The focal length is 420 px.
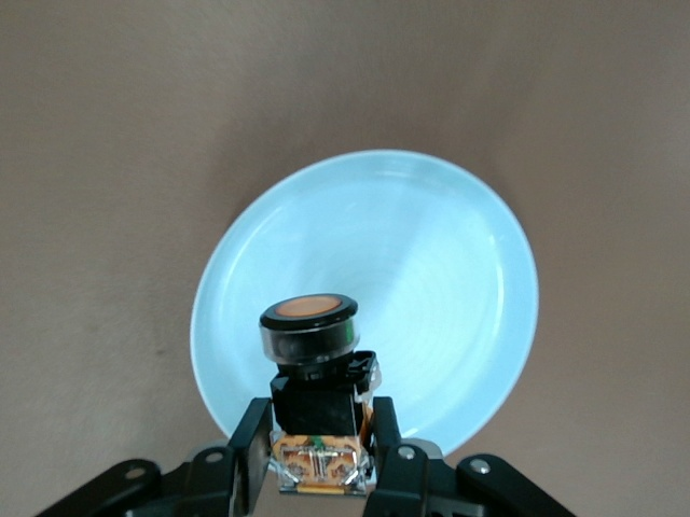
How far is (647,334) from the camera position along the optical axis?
0.285m

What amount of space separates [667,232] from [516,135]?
0.130m

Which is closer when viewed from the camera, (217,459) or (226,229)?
(217,459)

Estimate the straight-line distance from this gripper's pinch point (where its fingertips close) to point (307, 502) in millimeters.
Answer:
131

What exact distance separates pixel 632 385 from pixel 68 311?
0.354 meters

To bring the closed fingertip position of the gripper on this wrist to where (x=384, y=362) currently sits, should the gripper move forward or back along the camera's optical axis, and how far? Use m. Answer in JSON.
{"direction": "forward", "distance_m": 0.075}

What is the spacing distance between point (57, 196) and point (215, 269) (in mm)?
74

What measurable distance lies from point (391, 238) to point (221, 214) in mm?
86

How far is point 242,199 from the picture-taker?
200 mm

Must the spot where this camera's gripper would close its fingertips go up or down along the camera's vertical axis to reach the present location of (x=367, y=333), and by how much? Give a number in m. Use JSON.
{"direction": "up", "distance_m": 0.023}

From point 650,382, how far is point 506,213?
198 mm

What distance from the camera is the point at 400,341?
0.238m

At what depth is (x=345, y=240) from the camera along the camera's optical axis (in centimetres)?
21.3

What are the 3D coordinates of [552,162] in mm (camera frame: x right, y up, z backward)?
(114, 57, -232)

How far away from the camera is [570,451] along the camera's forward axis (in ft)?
0.983

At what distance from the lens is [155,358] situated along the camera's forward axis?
21.1 centimetres

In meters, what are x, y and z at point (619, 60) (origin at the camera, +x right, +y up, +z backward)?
(0.147, 0.110, -0.225)

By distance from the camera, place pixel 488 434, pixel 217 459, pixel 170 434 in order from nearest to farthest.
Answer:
pixel 217 459 → pixel 170 434 → pixel 488 434

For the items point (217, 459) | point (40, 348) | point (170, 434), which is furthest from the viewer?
point (170, 434)

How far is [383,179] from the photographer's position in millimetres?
203

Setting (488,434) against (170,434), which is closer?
(170,434)

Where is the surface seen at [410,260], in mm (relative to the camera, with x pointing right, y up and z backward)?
(33, 2, -224)

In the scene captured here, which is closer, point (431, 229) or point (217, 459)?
point (217, 459)

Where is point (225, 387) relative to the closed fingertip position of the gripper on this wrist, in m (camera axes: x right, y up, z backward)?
(-0.053, -0.002, -0.053)

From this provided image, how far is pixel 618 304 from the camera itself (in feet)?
0.891

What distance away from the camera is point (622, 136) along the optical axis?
0.238 metres

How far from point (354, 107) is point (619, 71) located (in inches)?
5.94
